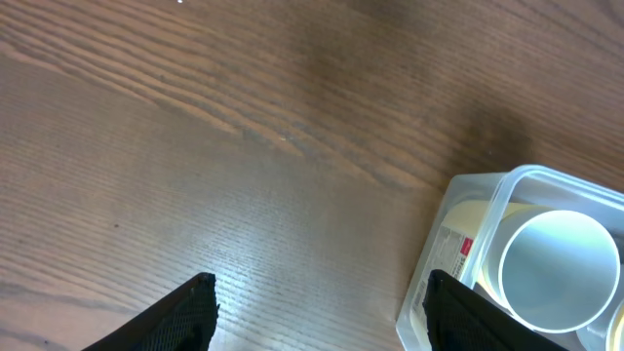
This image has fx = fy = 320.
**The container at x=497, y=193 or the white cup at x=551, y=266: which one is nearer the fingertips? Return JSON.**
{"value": "container"}

